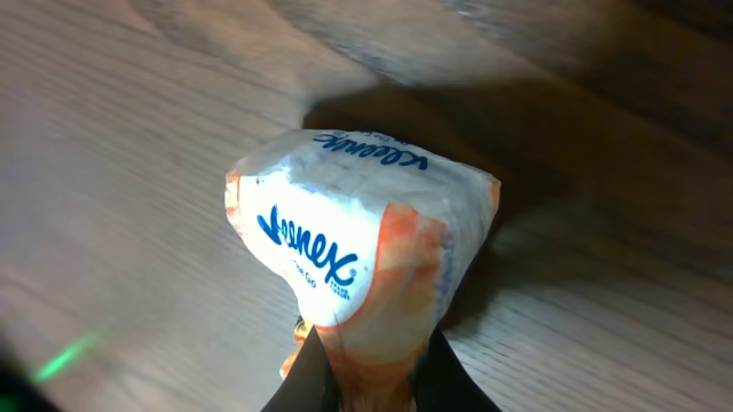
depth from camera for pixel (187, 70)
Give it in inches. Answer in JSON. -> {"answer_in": 4.0}
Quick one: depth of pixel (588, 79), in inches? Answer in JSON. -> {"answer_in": 2.6}
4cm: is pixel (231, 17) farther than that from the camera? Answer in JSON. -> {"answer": true}
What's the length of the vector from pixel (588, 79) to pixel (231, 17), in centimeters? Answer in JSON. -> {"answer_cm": 7.9}
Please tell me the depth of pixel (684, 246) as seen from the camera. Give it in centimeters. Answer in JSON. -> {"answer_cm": 7.1}
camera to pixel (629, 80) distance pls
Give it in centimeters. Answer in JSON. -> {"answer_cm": 6.3}
